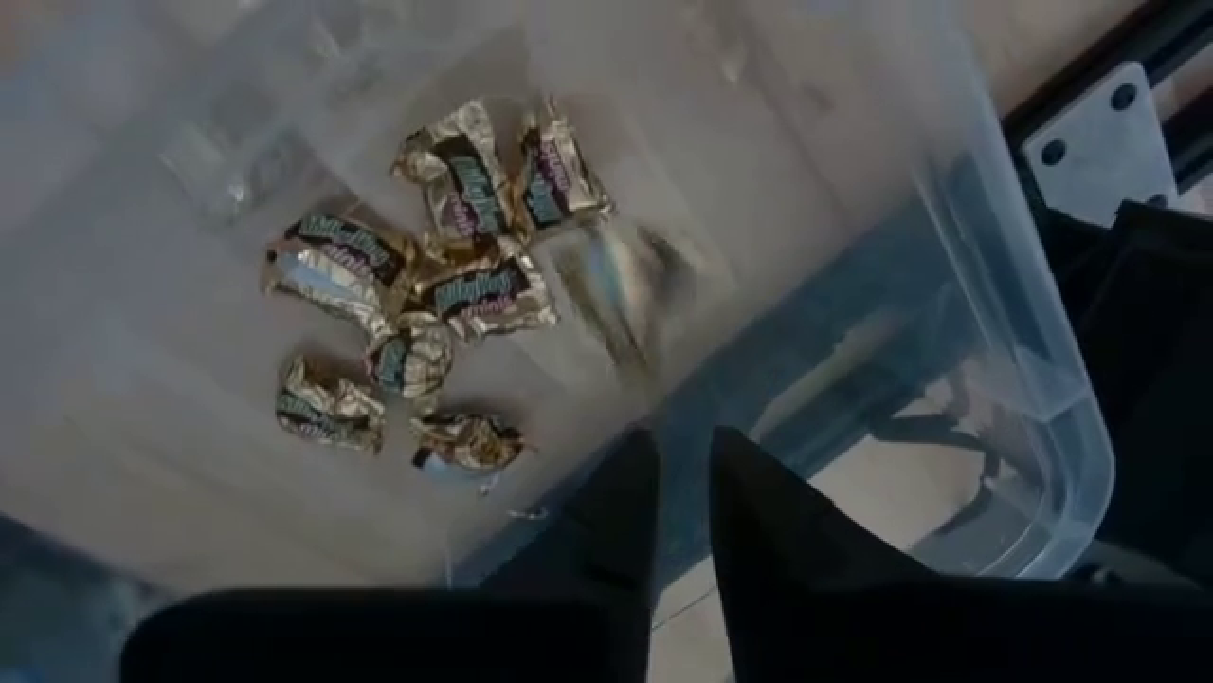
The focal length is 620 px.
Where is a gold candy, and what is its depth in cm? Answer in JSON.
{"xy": [326, 408], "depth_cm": 22.9}
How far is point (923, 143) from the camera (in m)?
0.248
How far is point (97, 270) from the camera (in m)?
0.212
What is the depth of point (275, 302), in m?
0.227
